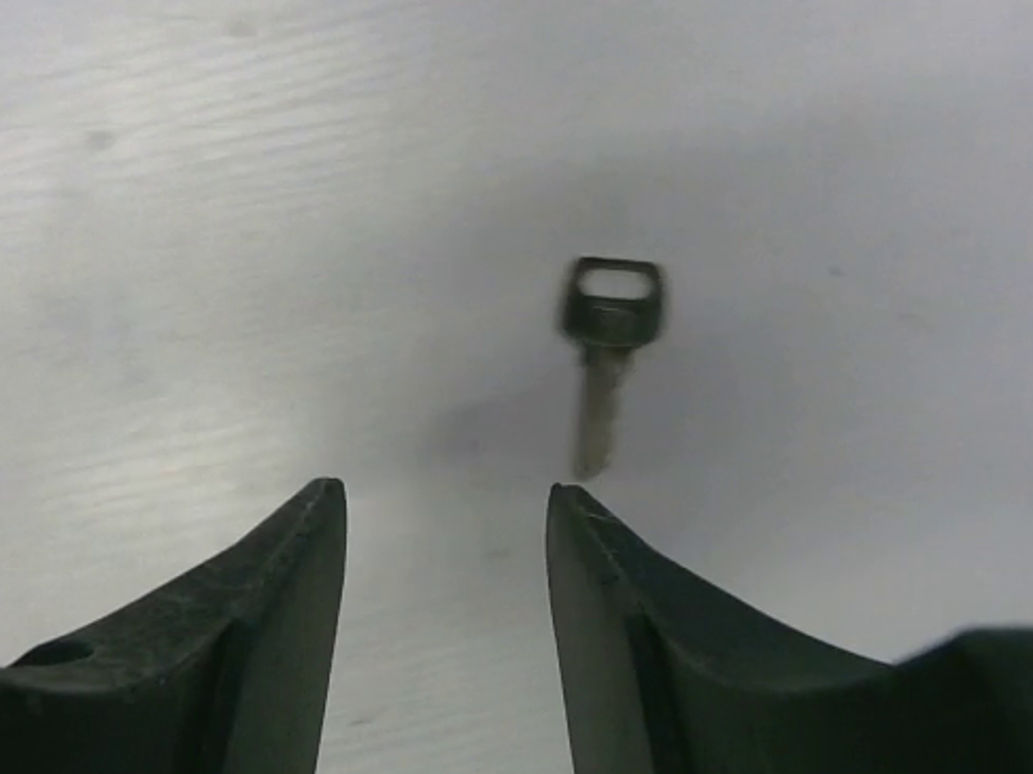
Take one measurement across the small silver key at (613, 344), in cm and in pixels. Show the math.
Actual span ≈ 4.3 cm
Opposite edges: (613, 260), (613, 445)
Span in pixels = 445 - 260 = 185 px
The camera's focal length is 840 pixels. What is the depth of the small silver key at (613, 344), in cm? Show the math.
Distance from the camera = focal length · actual span / span in pixels = 840 · 4.3 / 185 = 19.5 cm
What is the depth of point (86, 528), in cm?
19.7
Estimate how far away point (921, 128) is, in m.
0.18
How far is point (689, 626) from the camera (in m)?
0.08
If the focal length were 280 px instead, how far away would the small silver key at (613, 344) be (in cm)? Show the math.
Distance from the camera = focal length · actual span / span in pixels = 280 · 4.3 / 185 = 6.5 cm
